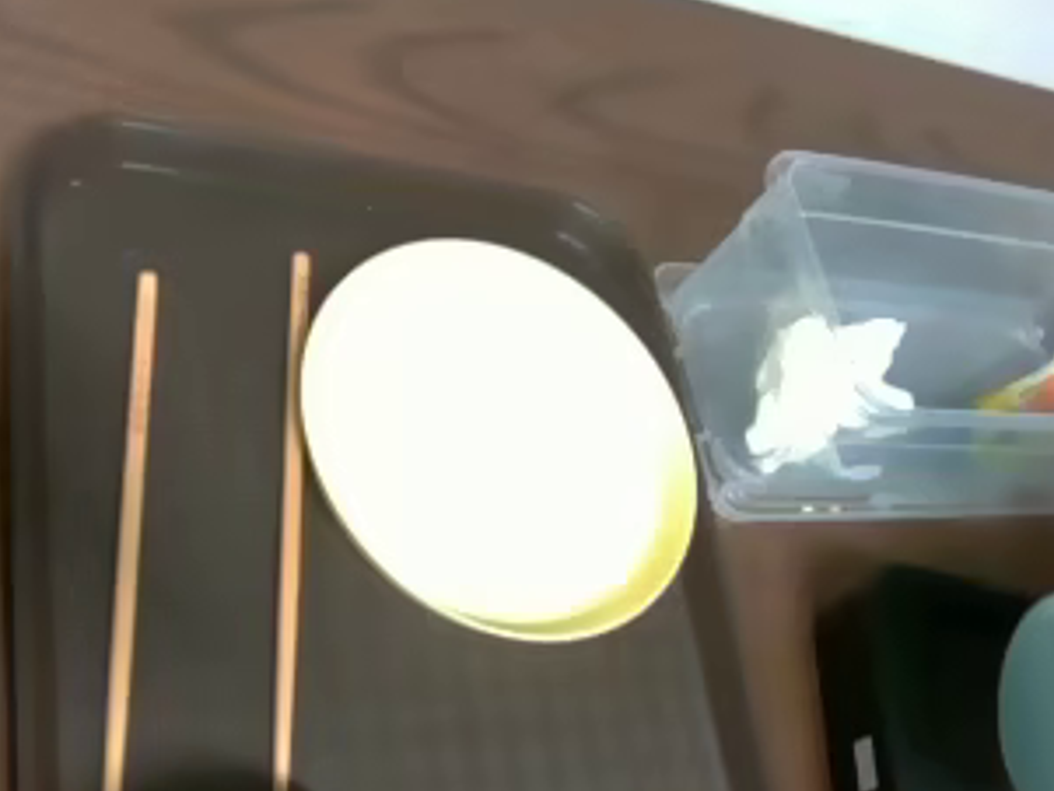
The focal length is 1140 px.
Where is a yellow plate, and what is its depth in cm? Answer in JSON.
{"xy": [491, 418], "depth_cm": 49.4}
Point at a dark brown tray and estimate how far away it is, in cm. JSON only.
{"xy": [530, 768], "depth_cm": 44.4}
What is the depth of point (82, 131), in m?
0.452
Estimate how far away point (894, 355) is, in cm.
61.5
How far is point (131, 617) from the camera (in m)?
0.400
